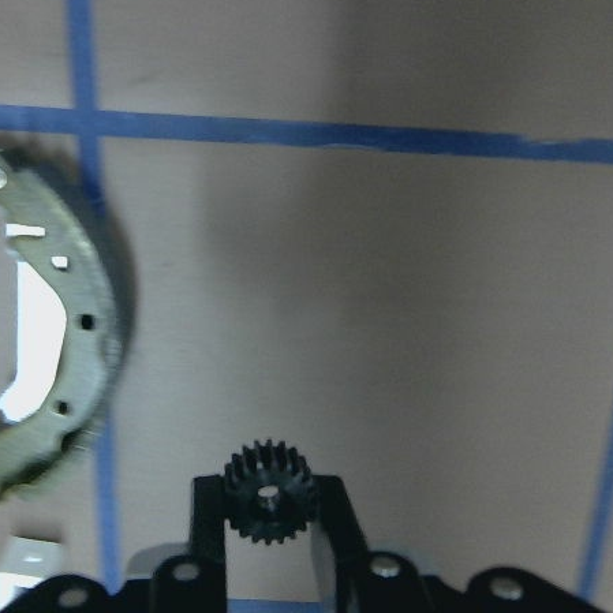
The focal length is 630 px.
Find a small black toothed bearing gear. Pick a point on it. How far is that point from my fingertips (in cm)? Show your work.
Where the fingertips would meet: pixel (266, 514), depth ≈ 16.0 cm
Small black toothed bearing gear: pixel (271, 490), depth ≈ 15.9 cm
Forward = object depth - fingertip depth = 15.9 - 16.0 = -0.1 cm
Right of the fingertips ≈ 0.1 cm
Down from the fingertips ≈ -0.6 cm
Distance = sqrt(forward^2 + right^2 + down^2) = sqrt((-0.1)^2 + 0.1^2 + (-0.6)^2) = 0.6 cm
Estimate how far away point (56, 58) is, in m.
0.225
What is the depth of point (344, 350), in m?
0.252
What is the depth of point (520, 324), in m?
0.250
